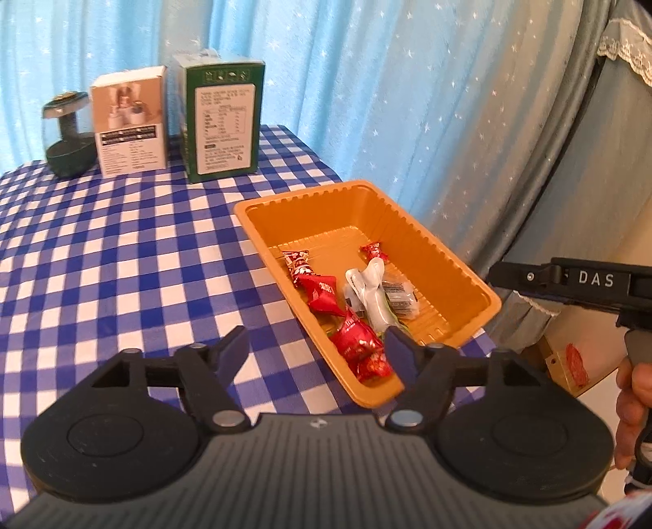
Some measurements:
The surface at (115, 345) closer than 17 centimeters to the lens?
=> No
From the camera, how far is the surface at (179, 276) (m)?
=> Approx. 0.334 meters
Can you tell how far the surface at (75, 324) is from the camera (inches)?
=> Approx. 9.9 inches
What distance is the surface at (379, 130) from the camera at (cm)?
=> Approx. 81.8 centimeters
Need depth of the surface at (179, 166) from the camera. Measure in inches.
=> Approx. 20.0 inches
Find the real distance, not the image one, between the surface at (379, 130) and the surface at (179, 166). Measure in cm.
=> Approx. 57.0 centimeters
